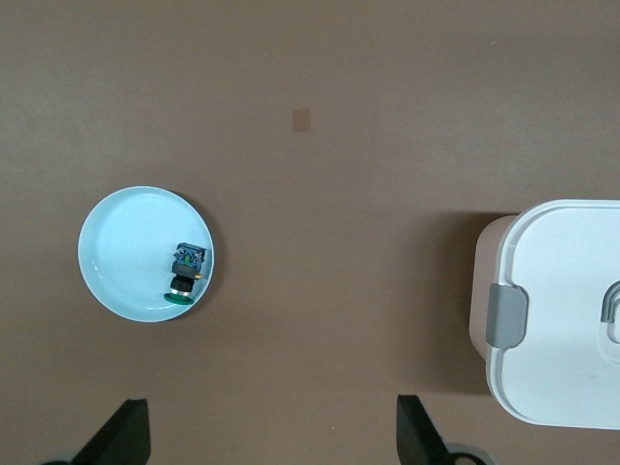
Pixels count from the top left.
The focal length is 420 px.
Distance from the surface at x=499, y=313 to the surface at x=316, y=344? No need to be exact. Tell me briefly.
Answer: I'd say 26 centimeters.
Tell me: the surface at x=492, y=175 or the surface at x=499, y=313, which is nearer the camera? Tell me briefly.
Answer: The surface at x=499, y=313 is the nearer one.
Give the depth of the surface at x=246, y=396 relative to the camera. No need to be exact. Tell me briefly.
Answer: 59 centimeters.
Which is at less depth: the surface at x=489, y=370 or the surface at x=316, y=344? Tell me briefly.
Answer: The surface at x=489, y=370 is nearer the lens.
Report the depth value at the surface at x=564, y=450. No need to be exact. Tell me briefly.
Answer: 59 centimeters from the camera.
So how far away from us is the surface at x=310, y=278 in this picture? No need to be exact. Tell me briefly.
Answer: I'd estimate 58 centimeters.
Compute the norm of the vector from the surface at x=489, y=370 to the surface at x=492, y=175. No need to be exact. Tell me briefly.
Answer: Roughly 26 centimeters.
